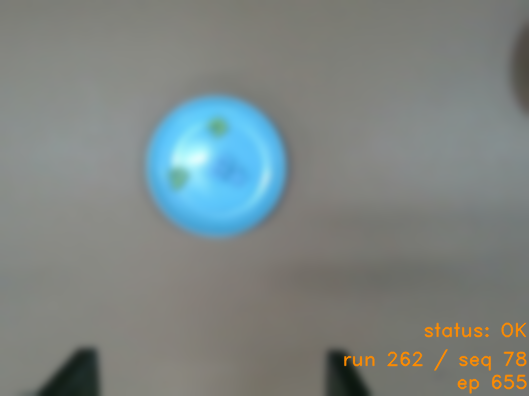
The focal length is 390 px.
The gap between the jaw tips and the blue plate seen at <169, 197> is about 17.0 inches.
